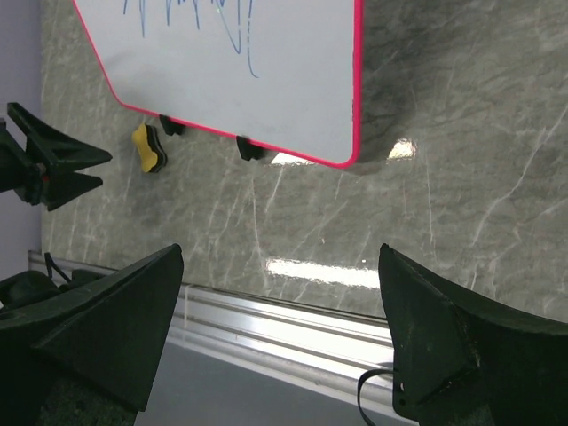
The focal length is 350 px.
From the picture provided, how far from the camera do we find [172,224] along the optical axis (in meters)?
0.517

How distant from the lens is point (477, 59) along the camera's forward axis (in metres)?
0.302

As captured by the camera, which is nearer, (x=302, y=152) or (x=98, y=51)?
(x=302, y=152)

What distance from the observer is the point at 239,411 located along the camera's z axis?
1.478ft

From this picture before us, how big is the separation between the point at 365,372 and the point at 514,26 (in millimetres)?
338

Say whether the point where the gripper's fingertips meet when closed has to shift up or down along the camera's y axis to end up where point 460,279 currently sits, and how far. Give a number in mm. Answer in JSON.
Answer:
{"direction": "down", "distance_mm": 43}

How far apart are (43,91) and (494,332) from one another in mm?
921

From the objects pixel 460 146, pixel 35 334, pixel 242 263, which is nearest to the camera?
pixel 35 334

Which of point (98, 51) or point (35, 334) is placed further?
point (98, 51)

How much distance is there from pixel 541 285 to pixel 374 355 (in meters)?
0.165

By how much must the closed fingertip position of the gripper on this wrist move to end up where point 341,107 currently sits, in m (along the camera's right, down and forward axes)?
(0.049, -0.108, 0.153)

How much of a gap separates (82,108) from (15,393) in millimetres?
718

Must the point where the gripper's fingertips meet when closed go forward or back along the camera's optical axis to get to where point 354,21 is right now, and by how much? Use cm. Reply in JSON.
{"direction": "forward", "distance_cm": 10.2}

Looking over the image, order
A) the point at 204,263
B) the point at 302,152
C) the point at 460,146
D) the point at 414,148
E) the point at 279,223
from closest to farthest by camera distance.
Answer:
the point at 460,146, the point at 414,148, the point at 302,152, the point at 279,223, the point at 204,263

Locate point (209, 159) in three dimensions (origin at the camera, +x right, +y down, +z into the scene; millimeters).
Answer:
(-111, -71, 475)

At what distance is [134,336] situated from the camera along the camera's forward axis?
104 mm

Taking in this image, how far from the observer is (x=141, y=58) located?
0.434 meters

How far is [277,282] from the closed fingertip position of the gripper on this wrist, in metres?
0.277

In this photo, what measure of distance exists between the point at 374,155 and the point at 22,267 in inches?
31.94

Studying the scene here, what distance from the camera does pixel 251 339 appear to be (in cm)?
43.8

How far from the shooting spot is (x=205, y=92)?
398mm

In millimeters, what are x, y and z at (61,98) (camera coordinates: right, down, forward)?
(-461, -225, 692)

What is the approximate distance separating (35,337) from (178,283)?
0.264ft

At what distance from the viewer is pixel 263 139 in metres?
0.387

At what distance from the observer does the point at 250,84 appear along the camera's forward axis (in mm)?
350

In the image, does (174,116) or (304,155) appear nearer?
(304,155)

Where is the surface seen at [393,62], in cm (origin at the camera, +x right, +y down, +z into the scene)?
(10.1, -14.6, 34.1)
